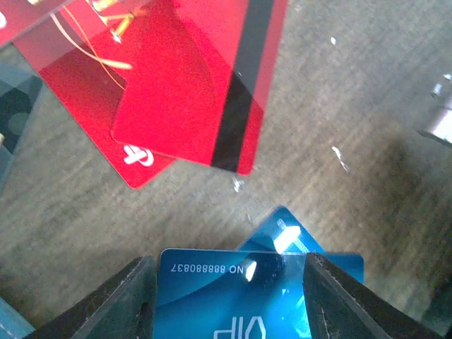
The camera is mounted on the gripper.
Given the wrist camera frame, should the end effector be moved up or down to point directly at the red card at <193, 102>?
A) down B) up
B

What would it take, sideways and vertically, for the arm to point at the bright blue credit card at <219, 294>?
0.4 centimetres to the left and 1.3 centimetres down

What would it take, sideways and vertically, for the arm to point at the blue VIP card at <281, 233>?
A) 2.1 centimetres to the right and 0.2 centimetres up B) 2.1 centimetres to the left and 0.2 centimetres up
A

Along the tool's pointing axis, how far past the tip is the red card at <193, 102>?
A) 1.6 centimetres B) 5.6 centimetres C) 2.4 centimetres D) 3.6 centimetres
D

What is the forward (approach-axis) distance from the jaw tips to the blue VIP card at <281, 233>?
1.9 centimetres

Need the left-right offset of the red card at <193, 102> wrt the fingertips.
1.4 centimetres to the left

